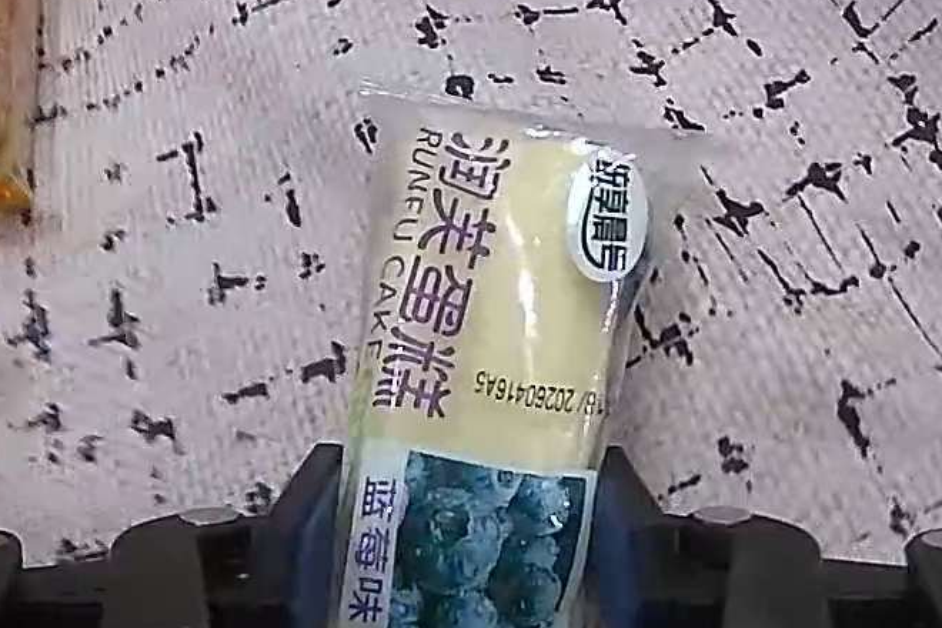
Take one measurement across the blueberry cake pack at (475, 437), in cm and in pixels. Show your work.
True size ≈ 3.3 cm
Edges: (348, 426), (605, 450)
Size in pixels = √((605 - 348)² + (450 - 426)²) = 258 px
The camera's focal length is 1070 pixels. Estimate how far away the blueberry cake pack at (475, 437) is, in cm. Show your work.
Distance from the camera = focal length · true size / size in pixels = 1070 · 3.3 / 258 = 13.7 cm
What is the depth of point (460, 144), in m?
0.15
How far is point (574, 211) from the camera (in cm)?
14.3
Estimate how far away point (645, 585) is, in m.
0.09
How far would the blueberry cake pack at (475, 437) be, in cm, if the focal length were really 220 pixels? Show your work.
Distance from the camera = focal length · true size / size in pixels = 220 · 3.3 / 258 = 2.8 cm
